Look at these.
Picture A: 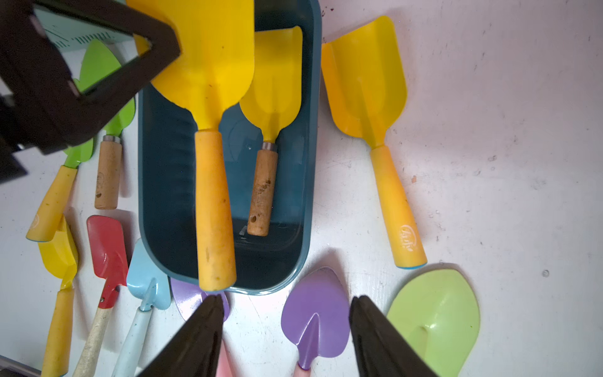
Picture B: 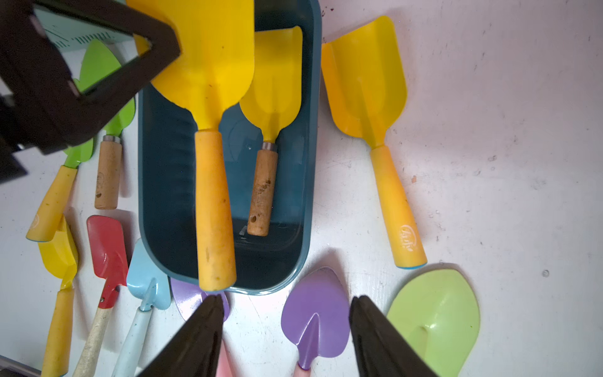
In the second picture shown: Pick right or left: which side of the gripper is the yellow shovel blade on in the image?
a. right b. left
b
